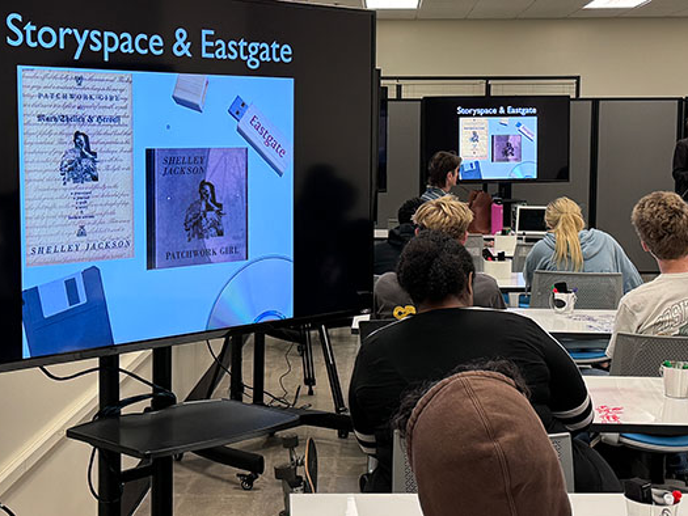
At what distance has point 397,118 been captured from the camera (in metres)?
9.48

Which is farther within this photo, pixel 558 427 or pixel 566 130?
pixel 566 130

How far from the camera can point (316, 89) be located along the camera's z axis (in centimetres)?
200

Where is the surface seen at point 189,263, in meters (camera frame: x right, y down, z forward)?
(-0.30, 0.01, 1.84)

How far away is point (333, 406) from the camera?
5.34 m

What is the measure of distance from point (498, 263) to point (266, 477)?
2173 millimetres

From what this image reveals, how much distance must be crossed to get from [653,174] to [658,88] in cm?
414

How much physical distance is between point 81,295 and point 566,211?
11.2 ft

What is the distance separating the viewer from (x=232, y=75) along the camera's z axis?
1866mm

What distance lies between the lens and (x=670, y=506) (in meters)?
1.70

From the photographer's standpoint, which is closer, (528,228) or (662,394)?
(662,394)

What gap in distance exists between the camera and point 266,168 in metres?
1.94

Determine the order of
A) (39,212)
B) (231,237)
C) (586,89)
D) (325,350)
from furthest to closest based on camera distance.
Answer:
(586,89), (325,350), (231,237), (39,212)

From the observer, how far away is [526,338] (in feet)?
7.07

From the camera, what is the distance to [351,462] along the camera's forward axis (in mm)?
4418

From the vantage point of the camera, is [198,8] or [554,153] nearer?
[198,8]

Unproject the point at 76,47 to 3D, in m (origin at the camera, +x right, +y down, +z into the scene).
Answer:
(-0.45, -0.36, 1.62)

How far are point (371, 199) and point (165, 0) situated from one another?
0.63 m

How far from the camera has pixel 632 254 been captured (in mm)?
10342

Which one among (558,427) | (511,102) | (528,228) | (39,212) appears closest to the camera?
(39,212)

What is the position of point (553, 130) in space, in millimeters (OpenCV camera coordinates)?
(1971, -1201, 8991)

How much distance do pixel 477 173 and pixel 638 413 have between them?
20.8 feet

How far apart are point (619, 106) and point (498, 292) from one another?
6.77 m
